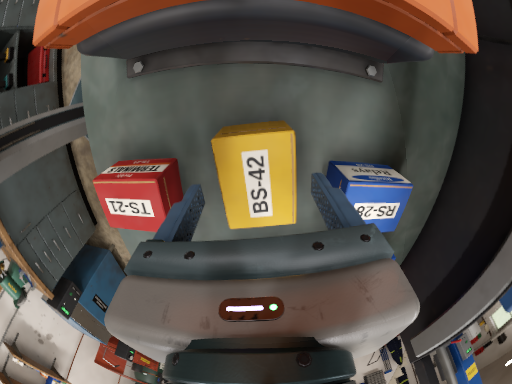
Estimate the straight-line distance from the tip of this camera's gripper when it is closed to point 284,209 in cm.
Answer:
3.3

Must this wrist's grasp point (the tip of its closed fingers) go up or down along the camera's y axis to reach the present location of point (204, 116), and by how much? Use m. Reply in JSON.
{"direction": "up", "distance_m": 0.075}

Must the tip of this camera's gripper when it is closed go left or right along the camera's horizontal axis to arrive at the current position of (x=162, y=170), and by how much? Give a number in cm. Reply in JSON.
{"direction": "left", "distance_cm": 9.1}

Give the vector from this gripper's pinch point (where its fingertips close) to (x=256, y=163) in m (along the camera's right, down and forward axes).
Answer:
(0.000, -0.019, -0.014)

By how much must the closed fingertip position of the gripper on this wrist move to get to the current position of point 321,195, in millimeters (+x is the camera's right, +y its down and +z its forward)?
(46, 5, -32)

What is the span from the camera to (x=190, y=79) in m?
0.164

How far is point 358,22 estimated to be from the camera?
7.2cm

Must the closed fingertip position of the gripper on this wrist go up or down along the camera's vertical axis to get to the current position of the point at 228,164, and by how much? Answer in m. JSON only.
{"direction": "up", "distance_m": 0.019}

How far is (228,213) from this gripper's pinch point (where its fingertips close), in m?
0.036

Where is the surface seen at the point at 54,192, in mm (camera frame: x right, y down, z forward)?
(-1488, 4, 868)

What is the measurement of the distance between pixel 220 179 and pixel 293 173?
6.0 centimetres

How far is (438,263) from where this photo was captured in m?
0.217

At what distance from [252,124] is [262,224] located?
9.7cm

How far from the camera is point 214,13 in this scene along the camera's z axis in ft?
0.245

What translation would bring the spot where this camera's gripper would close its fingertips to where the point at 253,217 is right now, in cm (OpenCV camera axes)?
(-0.3, 2.6, 1.3)

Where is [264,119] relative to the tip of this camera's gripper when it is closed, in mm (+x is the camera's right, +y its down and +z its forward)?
(8, -70, 22)

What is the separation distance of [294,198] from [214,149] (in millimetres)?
79

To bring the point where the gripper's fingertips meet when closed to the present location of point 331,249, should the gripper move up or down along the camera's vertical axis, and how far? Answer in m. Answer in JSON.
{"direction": "down", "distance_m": 0.024}

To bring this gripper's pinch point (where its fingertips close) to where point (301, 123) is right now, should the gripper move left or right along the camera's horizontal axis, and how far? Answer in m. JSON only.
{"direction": "right", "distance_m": 0.047}

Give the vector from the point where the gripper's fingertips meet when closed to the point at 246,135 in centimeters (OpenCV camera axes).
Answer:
(-0.7, -3.9, -2.4)
